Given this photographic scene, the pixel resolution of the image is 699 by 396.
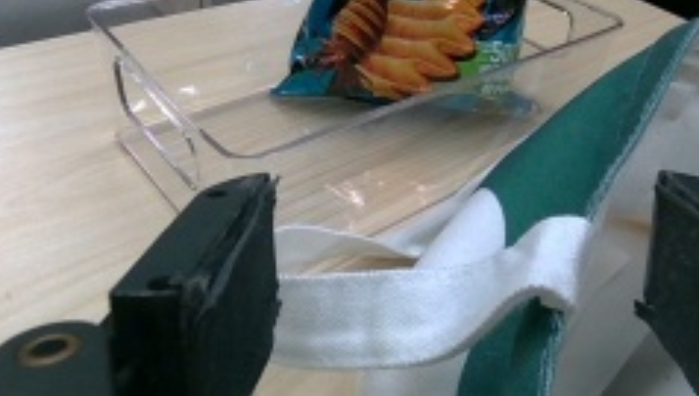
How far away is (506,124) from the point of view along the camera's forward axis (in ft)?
1.319

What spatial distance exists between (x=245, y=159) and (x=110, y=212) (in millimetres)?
116

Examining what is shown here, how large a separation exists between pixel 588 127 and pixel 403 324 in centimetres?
8.4

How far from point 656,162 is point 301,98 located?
0.231m

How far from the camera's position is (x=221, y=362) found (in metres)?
0.078

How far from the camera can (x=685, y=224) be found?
0.282 feet

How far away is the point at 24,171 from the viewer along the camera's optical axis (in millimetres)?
347

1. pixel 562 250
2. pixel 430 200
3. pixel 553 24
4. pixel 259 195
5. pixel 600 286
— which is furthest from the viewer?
pixel 553 24

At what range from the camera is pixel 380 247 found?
28.6 cm

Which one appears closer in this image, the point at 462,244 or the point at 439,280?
the point at 439,280

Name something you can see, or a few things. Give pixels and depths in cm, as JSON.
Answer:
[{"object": "white handle strap", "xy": [409, 297], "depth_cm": 15.3}]

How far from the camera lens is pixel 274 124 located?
391mm

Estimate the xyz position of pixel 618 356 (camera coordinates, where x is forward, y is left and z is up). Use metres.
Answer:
(0.254, -0.110, -0.065)

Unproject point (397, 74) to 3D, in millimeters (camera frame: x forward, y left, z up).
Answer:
(363, -29, 71)

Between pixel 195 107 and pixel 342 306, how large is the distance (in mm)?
269

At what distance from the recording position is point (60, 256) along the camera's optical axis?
30.2 centimetres

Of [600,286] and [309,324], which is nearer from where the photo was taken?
[309,324]

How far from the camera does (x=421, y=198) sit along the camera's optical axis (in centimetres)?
34.4
